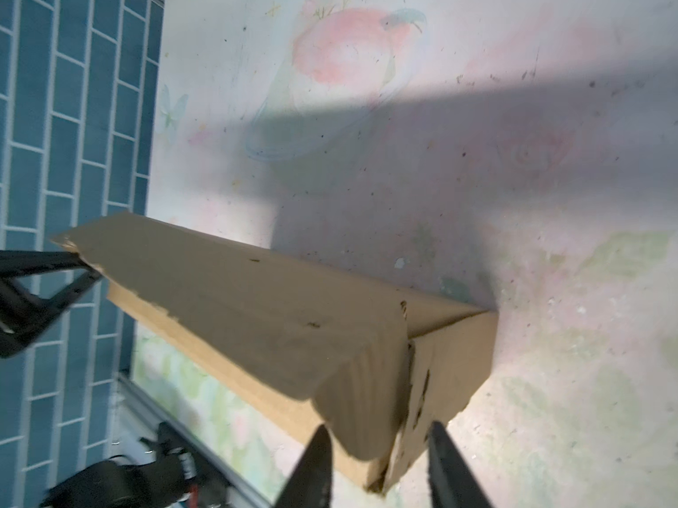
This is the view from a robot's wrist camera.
<question>Which is nearer in depth, the point at <362, 368> or the point at <529, 292>?</question>
<answer>point at <362, 368></answer>
<question>Which is nearer in depth, the point at <505, 154> or the point at <659, 360>?</question>
<answer>point at <659, 360></answer>
<question>Which is nearer in depth, the point at <24, 400> or the point at <645, 119>?</question>
<answer>point at <645, 119></answer>
<question>Need depth of the point at <575, 348> from the camera. I need it in centimetres. No need to be exact.</question>
<answer>19</answer>
